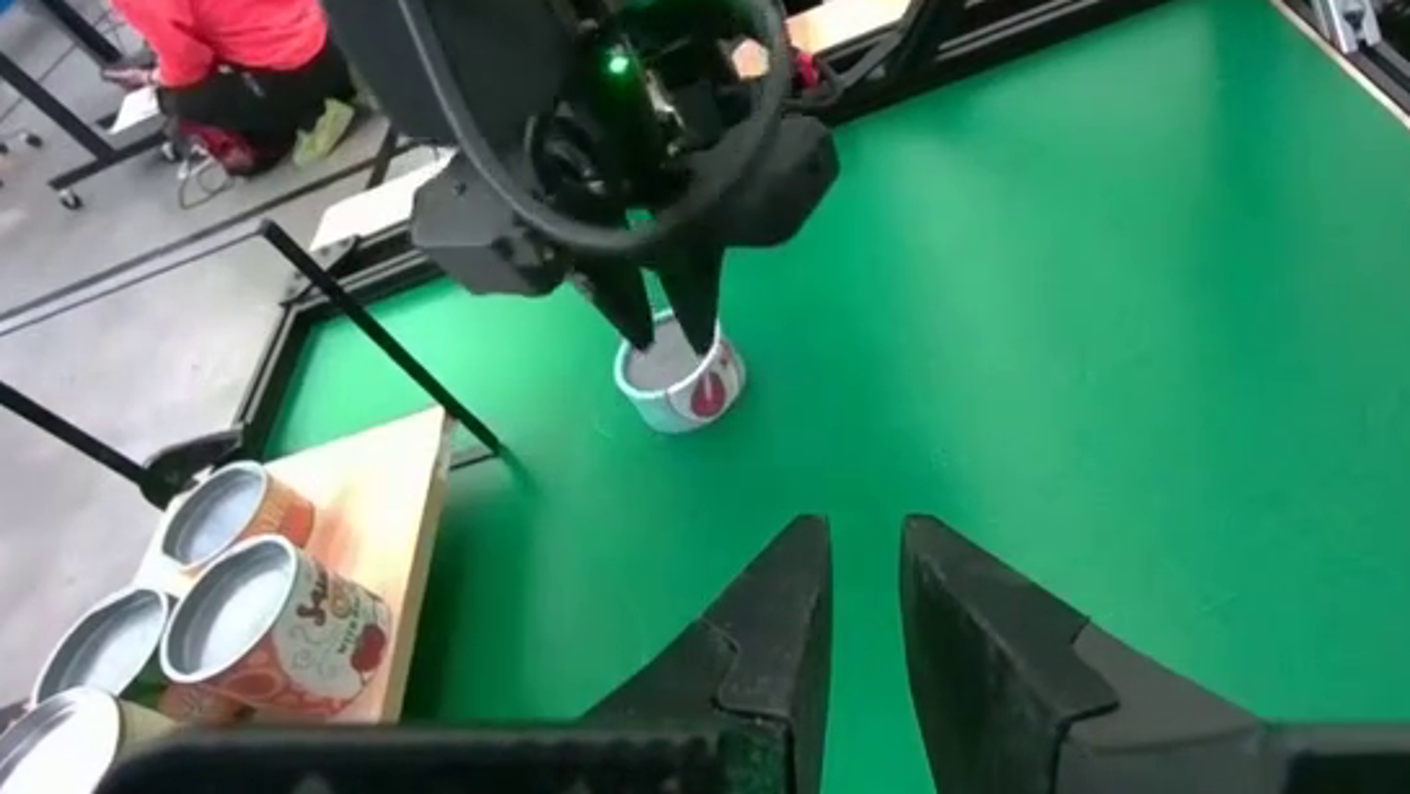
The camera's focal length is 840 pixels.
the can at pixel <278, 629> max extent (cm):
8
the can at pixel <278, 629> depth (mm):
325
